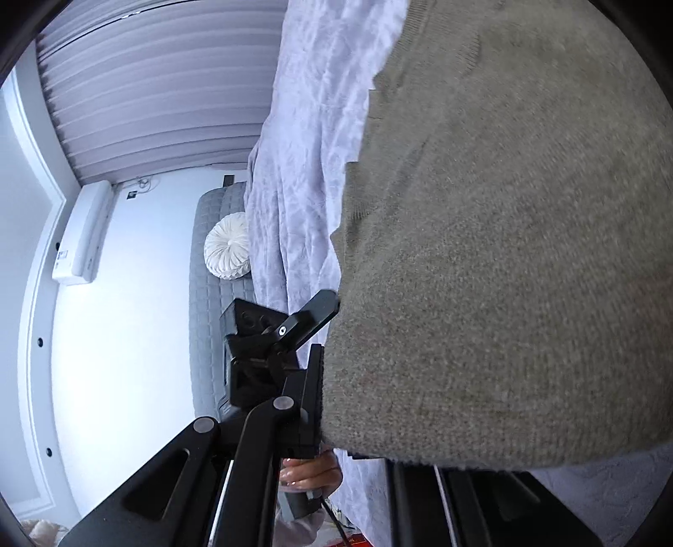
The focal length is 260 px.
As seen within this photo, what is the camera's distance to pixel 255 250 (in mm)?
1014

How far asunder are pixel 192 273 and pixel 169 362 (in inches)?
20.45

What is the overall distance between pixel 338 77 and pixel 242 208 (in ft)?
4.059

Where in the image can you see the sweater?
(504, 253)

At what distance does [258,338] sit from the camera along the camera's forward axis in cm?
14.1

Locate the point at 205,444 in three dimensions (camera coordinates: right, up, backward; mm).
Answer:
(-37, -46, -60)

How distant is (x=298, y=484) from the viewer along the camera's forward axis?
0.518ft

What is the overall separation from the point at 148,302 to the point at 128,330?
0.223 metres

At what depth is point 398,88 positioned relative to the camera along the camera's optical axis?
0.160 meters

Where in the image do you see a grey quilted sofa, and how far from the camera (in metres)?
(202,316), 1.185 metres

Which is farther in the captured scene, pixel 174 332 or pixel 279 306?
pixel 174 332

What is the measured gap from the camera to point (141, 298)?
50.25 inches

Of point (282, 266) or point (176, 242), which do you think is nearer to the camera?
point (282, 266)

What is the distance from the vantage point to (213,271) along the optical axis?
1.177 meters

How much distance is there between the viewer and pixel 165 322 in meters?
1.268

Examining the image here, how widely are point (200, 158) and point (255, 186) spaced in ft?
3.372

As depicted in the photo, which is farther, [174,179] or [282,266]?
[174,179]

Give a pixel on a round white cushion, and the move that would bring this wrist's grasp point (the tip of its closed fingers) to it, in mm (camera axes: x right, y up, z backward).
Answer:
(227, 253), offset (-491, 200, -1026)

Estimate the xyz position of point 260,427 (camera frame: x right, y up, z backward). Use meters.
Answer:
(-0.020, -0.039, -0.063)

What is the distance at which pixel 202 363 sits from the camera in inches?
43.20
